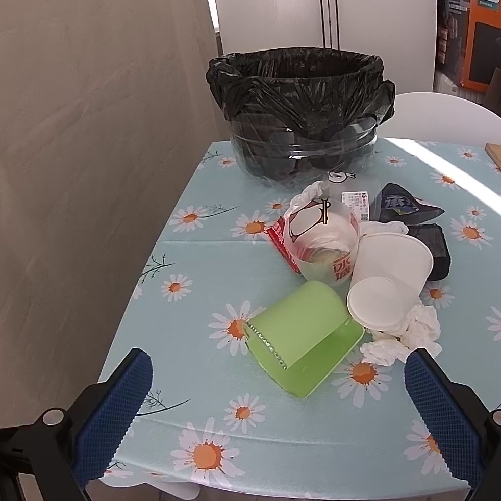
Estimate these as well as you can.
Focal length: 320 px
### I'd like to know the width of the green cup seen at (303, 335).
approximately 93 mm

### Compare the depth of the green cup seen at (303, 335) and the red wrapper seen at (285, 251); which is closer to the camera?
the green cup

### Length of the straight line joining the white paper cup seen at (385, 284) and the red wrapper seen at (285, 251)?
approximately 140 mm

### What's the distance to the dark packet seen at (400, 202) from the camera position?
approximately 328 mm

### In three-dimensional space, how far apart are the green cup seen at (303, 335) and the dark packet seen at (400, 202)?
approximately 186 mm

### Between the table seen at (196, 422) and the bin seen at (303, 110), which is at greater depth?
the bin

